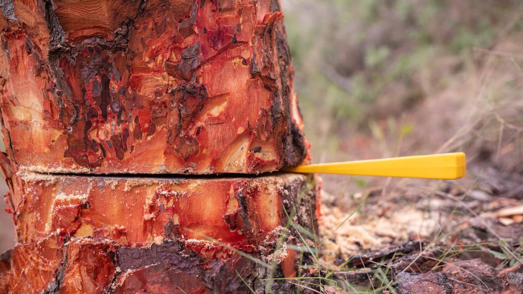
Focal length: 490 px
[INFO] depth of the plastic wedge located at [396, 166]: 44.9 centimetres
